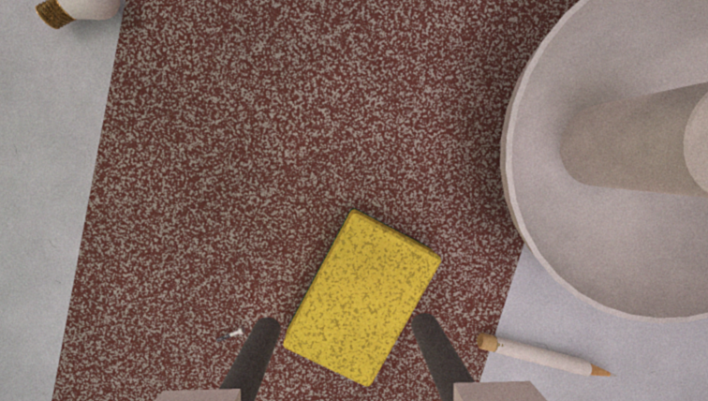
how far is the pen near <539, 356> from the cylinder near <663, 141> in real life
Round it. Answer: 0.16 m
How far away from the viewer does the spot at pixel <76, 381> sit? Round it. Answer: 0.23 m
Which is closer: the bolt near <232, 334>, the cylinder near <663, 141>? Answer: the cylinder
quick q: the pen near <539, 356> under 0.5 m from the cam? Answer: yes
What distance is the sponge near <361, 297> from the camera at? Round it. Answer: 0.20 m
Tell me how far into the scene the bowl near <616, 228> sits, measured from the camera. Round it. Answer: 0.23 m
